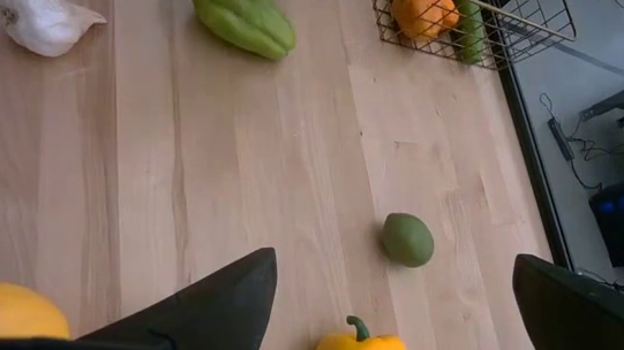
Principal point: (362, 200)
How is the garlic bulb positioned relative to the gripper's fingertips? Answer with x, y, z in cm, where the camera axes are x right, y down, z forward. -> [-23.3, -14.4, 15.1]
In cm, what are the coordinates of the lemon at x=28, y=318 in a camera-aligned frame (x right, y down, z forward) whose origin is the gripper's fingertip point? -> [-19.9, 4.7, 9.8]
